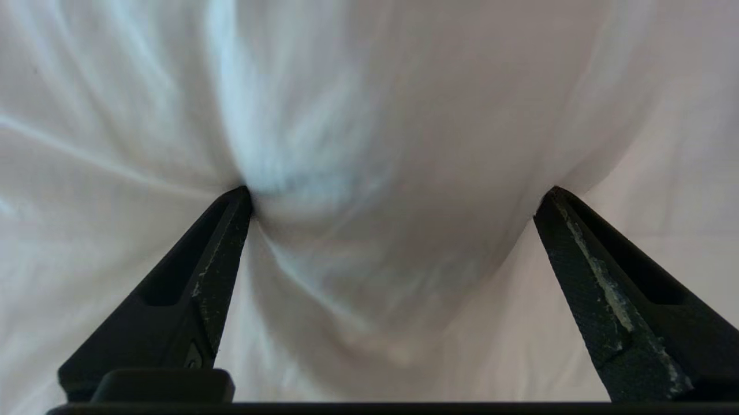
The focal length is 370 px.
Range to the spot at pixel (667, 208), in millimetres? Roughly is fine. Return JSON. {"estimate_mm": 161}
Range to the spot at pixel (657, 165), in millimetres? Roughly is fine. Return JSON. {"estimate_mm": 159}
Range to the spot at pixel (564, 334), in millimetres? Roughly is fine. Return JSON. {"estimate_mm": 195}
Range to the spot at pixel (721, 279), in millimetres? Roughly is fine. Return JSON. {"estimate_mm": 157}
Range to the spot at pixel (538, 388), in millimetres? Roughly is fine. Return JSON. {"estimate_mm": 214}
Range to the spot at pixel (684, 183), in millimetres? Roughly is fine. Return JSON. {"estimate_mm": 157}
What distance separates the spot at pixel (638, 161) from the camera, in millimetres? Roughly is fine. Return JSON. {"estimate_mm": 160}
how far is it the spot at pixel (657, 165) to the spot at pixel (638, 161)
[millimetres] Roughly is fine. Return JSON. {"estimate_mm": 8}
